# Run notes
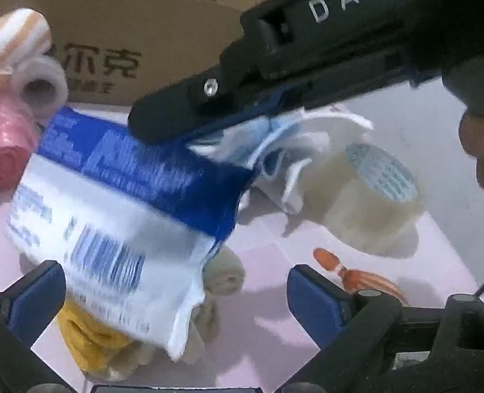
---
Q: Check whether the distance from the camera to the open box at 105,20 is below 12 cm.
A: No.
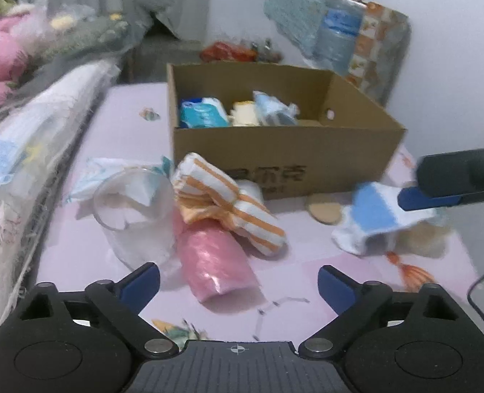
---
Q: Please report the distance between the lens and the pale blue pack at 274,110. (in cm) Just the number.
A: 37
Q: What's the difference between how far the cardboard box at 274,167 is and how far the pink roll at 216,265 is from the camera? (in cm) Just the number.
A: 7
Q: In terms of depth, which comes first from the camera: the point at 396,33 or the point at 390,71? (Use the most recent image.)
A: point at 396,33
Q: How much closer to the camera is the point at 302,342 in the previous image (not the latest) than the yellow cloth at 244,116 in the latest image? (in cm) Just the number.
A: 16
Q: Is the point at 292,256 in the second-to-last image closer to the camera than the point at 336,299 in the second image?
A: No.
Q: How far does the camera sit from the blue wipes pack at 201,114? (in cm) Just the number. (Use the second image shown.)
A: 36
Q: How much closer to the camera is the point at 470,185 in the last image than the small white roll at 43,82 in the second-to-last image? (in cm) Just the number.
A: 22
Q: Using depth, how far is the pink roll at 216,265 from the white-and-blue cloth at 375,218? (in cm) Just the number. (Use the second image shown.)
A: 20
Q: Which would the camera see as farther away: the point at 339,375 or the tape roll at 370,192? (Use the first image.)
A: tape roll at 370,192
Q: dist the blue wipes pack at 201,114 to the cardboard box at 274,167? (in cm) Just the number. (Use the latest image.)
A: 14
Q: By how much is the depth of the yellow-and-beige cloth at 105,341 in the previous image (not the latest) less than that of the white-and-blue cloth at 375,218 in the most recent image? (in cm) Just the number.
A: 13
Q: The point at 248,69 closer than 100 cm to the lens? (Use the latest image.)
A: Yes.
